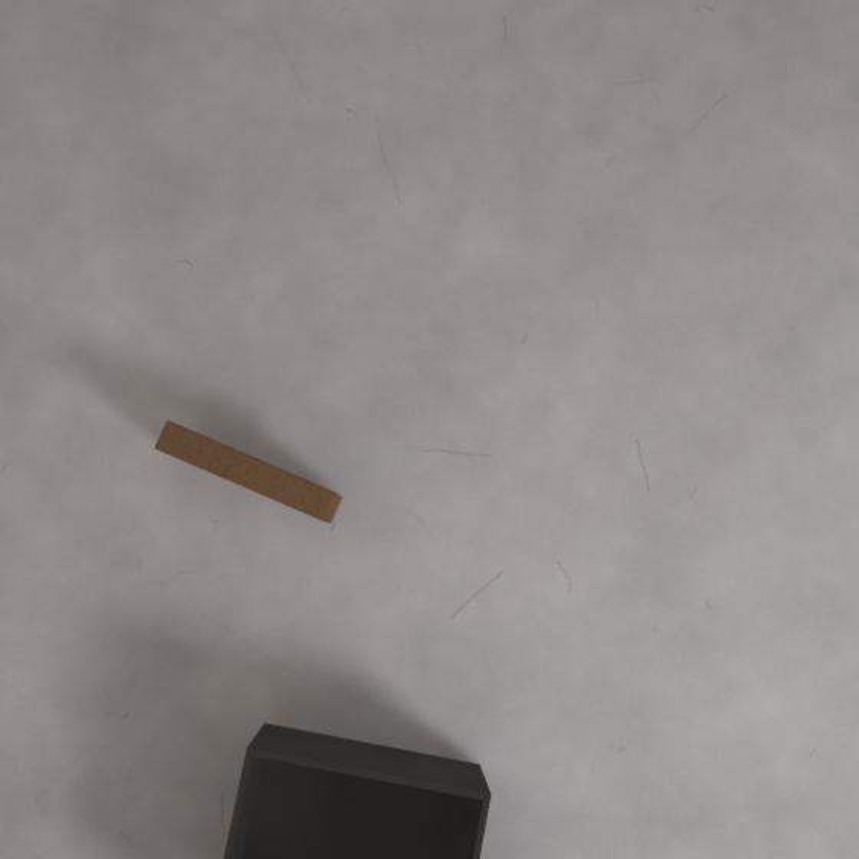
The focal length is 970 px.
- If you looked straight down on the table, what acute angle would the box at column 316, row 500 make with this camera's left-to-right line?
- 23 deg
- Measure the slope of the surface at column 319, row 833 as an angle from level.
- 0 deg
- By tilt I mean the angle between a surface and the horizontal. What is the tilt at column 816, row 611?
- 0 deg
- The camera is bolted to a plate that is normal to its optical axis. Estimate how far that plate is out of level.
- 7 deg
